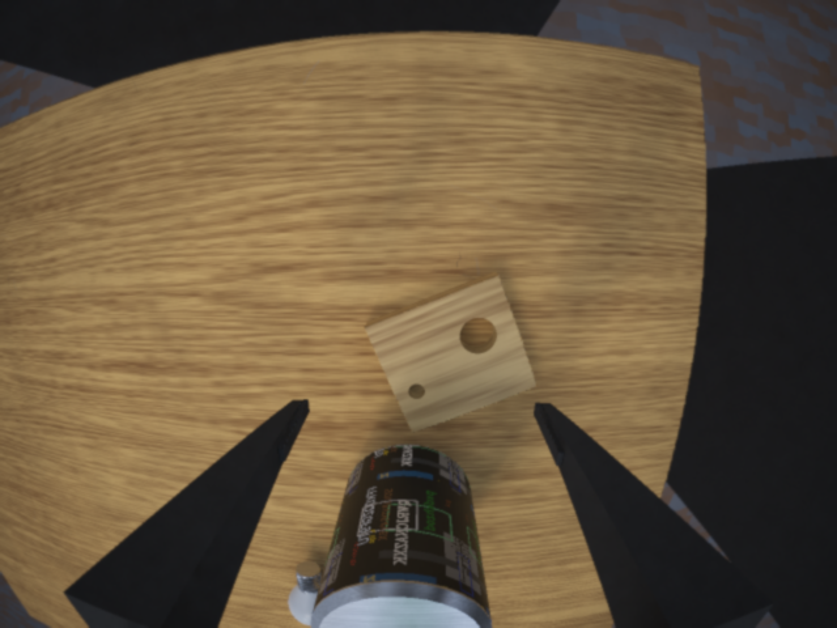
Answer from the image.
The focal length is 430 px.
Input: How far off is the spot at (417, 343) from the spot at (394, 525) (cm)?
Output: 8.7cm
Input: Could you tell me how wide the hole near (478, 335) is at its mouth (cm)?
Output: 1.8cm
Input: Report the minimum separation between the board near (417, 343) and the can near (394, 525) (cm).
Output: 1.2cm
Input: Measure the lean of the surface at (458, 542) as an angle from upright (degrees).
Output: 0 degrees
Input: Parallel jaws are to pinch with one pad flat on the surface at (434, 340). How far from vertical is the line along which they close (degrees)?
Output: 0 degrees
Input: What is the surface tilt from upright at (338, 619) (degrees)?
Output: 90 degrees
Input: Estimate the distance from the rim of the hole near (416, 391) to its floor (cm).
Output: 0.8cm
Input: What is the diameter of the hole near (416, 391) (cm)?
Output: 0.8cm
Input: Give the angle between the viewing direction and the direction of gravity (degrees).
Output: 13 degrees
